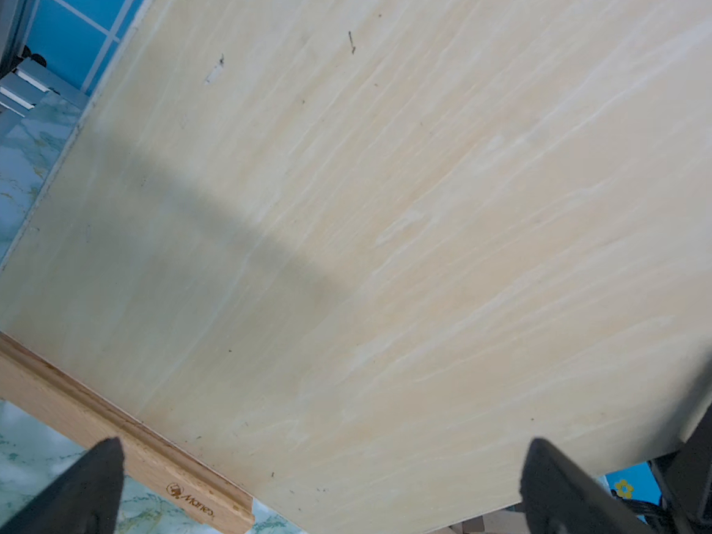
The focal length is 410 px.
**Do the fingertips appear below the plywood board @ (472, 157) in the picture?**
yes

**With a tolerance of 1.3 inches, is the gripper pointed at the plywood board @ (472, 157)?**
no

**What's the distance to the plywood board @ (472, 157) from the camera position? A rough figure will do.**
roughly 6 inches

